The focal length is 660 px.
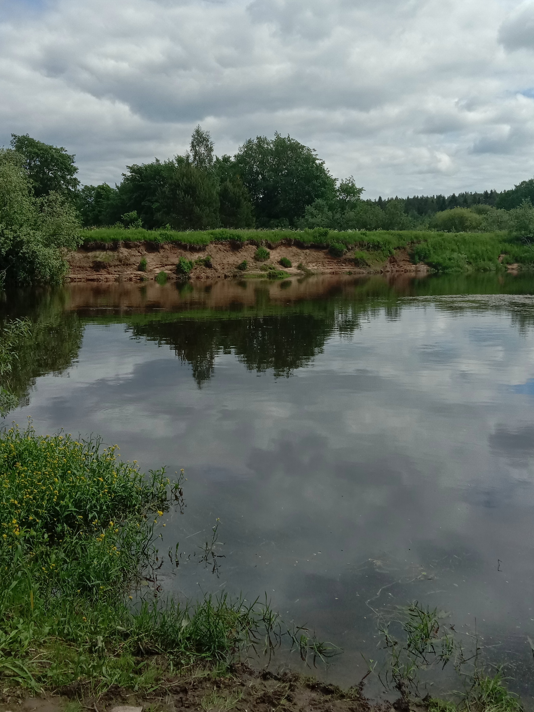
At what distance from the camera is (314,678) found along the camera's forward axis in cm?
547

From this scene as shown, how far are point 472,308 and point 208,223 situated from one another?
47.4 metres

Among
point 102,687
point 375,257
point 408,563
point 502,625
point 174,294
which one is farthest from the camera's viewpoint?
point 375,257

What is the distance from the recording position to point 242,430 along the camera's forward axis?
12187 millimetres

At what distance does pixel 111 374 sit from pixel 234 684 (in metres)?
12.6

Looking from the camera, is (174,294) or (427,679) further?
(174,294)

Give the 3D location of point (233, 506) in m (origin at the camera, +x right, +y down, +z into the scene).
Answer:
(-0.44, 1.97, 8.83)

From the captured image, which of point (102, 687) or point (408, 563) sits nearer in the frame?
point (102, 687)

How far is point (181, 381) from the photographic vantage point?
16.4m

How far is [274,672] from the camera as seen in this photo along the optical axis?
219 inches

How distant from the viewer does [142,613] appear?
6.05 meters

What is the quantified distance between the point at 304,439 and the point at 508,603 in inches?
217

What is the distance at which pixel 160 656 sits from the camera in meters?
5.64

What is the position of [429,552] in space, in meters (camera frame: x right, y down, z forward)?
(1.84, 2.20, 7.55)

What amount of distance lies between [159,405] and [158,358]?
219 inches

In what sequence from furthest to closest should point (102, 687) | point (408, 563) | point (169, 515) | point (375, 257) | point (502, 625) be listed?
1. point (375, 257)
2. point (169, 515)
3. point (408, 563)
4. point (502, 625)
5. point (102, 687)

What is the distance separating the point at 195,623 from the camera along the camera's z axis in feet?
19.5

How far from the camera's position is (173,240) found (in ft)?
179

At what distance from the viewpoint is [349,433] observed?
11968 mm

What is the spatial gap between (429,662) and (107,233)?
50.2m

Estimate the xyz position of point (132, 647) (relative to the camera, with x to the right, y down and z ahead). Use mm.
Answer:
(-1105, 2395, 5663)

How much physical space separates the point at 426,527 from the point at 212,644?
3.39m

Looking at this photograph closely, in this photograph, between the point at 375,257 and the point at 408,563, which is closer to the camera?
the point at 408,563
